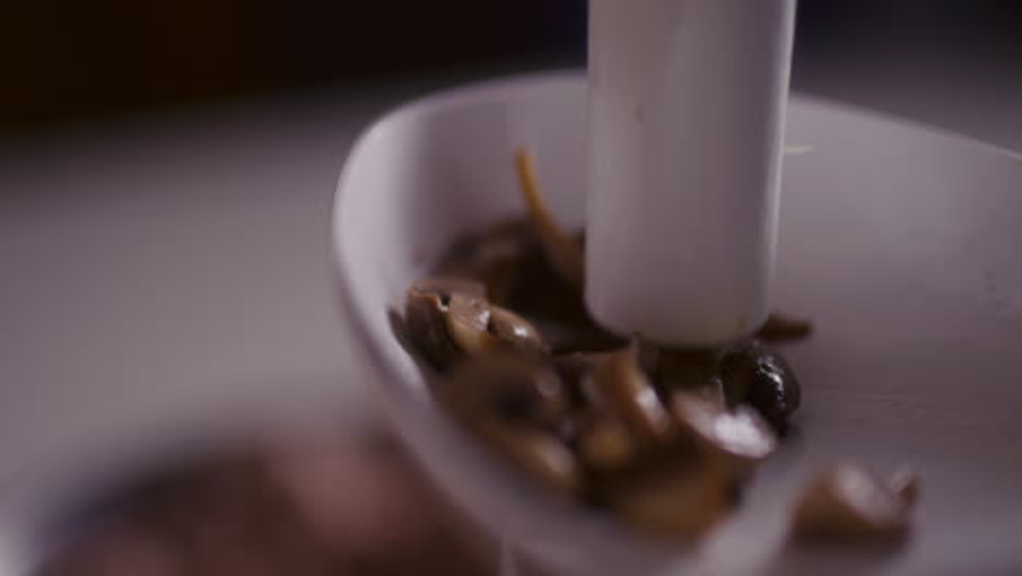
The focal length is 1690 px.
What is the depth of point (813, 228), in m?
0.38
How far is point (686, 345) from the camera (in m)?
0.36
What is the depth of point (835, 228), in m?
0.38
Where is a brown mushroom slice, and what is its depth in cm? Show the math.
Location: (461, 324)
Endpoints: (405, 308), (542, 341)
Size in the image = sqrt((542 - 405)**2 + (341 - 308)**2) = 141 px
Actual size ~ 2.8 cm
Distance = focal length * actual size / size in the image = 1690 * 2.8 / 141 = 33.6 cm
